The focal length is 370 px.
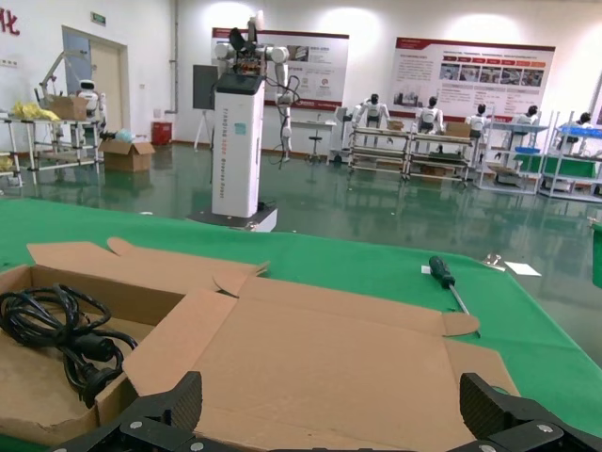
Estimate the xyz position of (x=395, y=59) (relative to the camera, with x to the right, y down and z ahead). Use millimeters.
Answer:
(1602, -2918, 6352)

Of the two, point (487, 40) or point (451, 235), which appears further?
point (487, 40)

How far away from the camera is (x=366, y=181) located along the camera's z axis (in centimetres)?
567.6

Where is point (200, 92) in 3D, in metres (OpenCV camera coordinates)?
(-1.865, -2.469, 6.696)

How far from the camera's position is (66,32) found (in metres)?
5.362

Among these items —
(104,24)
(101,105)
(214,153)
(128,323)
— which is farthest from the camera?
(104,24)

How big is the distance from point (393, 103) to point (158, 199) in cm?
451.4

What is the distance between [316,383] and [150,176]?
16.437 ft

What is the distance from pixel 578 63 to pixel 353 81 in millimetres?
3645

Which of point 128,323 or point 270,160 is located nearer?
point 128,323

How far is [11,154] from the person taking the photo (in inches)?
151.78

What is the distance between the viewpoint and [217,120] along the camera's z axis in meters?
2.451

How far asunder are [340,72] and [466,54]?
6.935ft

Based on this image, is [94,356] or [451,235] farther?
[451,235]

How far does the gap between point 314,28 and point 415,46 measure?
176.9 cm

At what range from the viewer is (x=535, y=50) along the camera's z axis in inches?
235.50

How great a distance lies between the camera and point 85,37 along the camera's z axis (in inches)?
223.99

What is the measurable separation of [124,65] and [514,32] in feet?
21.564

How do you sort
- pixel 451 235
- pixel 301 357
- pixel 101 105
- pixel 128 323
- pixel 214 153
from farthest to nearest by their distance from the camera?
pixel 101 105, pixel 451 235, pixel 214 153, pixel 128 323, pixel 301 357

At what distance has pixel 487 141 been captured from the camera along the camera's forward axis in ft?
20.222

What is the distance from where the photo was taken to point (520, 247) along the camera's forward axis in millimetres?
3484

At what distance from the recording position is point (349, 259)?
0.722 m

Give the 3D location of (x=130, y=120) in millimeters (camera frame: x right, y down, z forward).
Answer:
(-3083, -1929, 6533)
